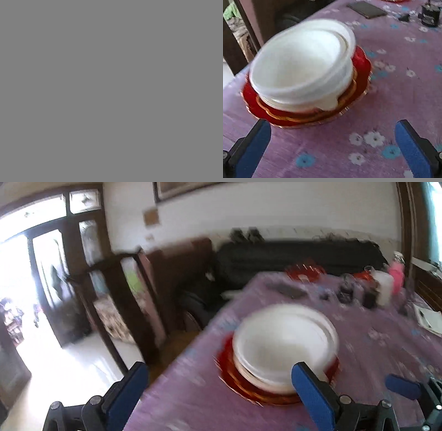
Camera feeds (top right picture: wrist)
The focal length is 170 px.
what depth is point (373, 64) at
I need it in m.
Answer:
Roughly 0.313 metres
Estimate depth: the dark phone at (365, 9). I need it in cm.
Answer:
Roughly 50.7 centimetres
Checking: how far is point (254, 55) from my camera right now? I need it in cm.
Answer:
Roughly 149.0 centimetres
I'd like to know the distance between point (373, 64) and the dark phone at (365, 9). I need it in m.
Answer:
Roughly 0.294 metres
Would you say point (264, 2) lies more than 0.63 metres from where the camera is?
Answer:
Yes
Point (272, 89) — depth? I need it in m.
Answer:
Roughly 0.176 metres
